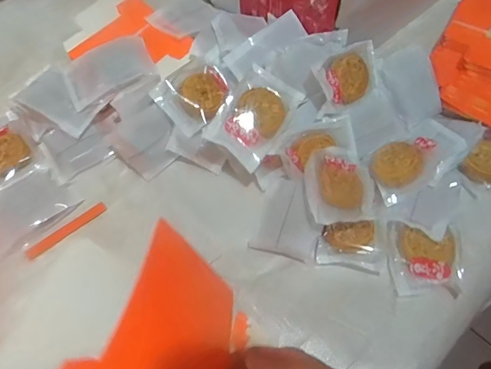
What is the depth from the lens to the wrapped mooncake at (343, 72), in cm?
59.4
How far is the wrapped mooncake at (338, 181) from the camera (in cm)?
55.0
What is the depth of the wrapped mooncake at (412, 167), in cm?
58.2
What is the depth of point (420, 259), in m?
0.520
